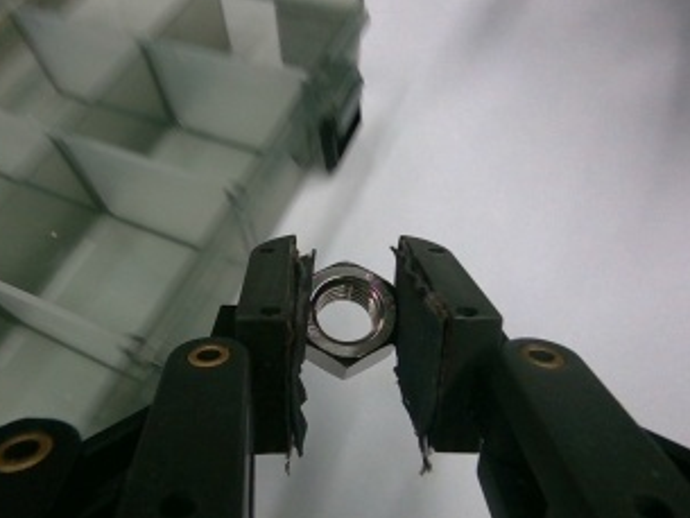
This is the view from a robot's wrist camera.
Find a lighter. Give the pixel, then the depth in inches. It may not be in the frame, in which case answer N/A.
N/A
Give a pixel on the hex nut, and its distance along the optical axis in inches. It may not be in the frame, in which case answer N/A.
[342, 320], 6 in
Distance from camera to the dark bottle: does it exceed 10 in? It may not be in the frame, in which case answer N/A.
N/A
Could you estimate how far pixel [621, 109] is from the camera? (in inches) A rough figure will do. Answer in a sentence.
It's 8 in away.
